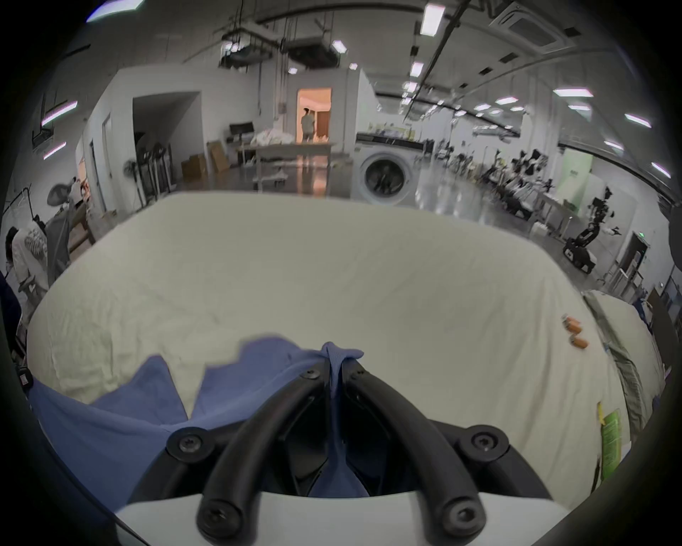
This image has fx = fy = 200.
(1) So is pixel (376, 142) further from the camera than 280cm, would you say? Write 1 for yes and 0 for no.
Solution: 0
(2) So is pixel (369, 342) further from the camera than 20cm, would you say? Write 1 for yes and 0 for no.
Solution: 1
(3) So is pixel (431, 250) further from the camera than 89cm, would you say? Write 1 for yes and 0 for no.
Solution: 0
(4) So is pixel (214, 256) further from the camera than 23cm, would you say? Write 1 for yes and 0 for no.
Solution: 1
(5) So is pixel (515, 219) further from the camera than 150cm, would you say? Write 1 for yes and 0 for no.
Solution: 1
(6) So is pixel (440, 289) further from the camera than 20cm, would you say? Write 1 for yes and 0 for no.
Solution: 1
